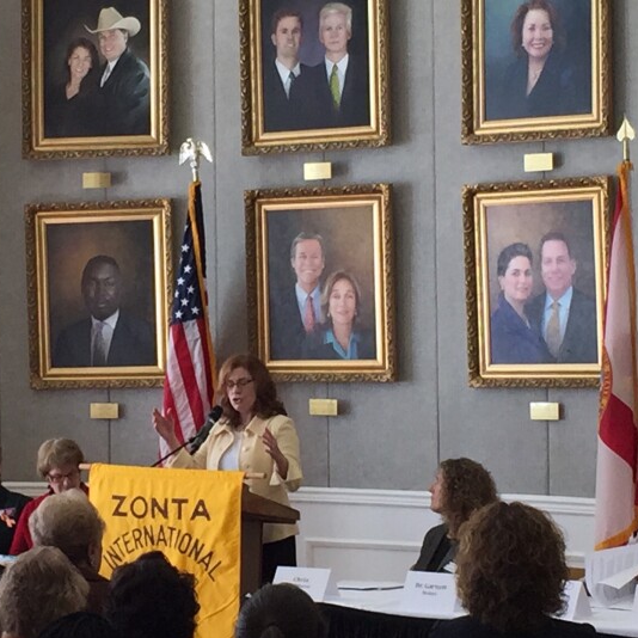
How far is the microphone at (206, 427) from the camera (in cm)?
703.9
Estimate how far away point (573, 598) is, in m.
5.324
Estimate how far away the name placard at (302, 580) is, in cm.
585.5
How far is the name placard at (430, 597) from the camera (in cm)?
555.5
